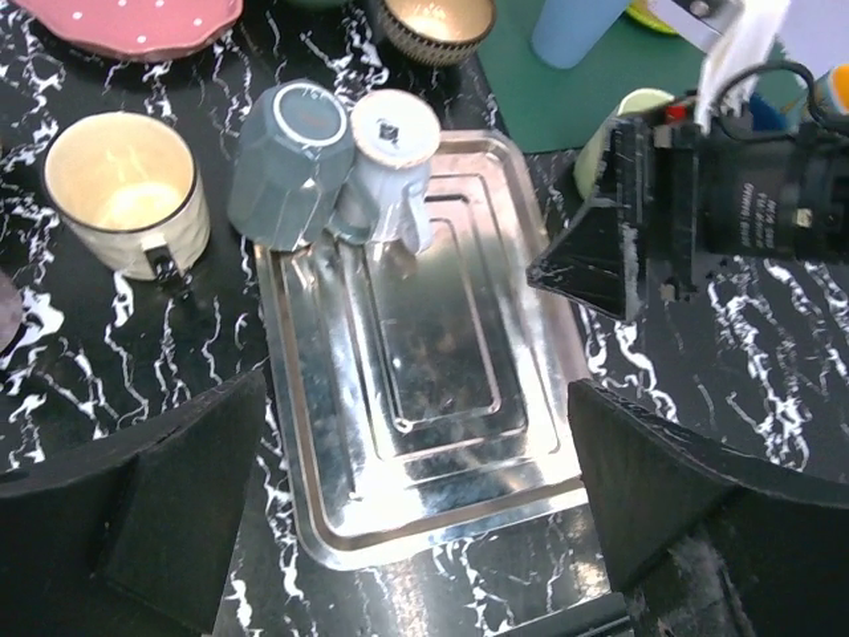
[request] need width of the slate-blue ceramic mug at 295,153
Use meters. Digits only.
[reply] 0.073
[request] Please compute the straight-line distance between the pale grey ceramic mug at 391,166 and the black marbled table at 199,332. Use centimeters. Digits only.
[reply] 18.8
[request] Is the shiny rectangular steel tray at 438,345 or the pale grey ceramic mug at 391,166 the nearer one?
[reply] pale grey ceramic mug
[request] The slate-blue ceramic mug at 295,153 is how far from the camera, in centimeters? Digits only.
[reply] 32.3
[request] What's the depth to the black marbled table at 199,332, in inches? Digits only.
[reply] 15.2
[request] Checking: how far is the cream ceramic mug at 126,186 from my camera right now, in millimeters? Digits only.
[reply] 387
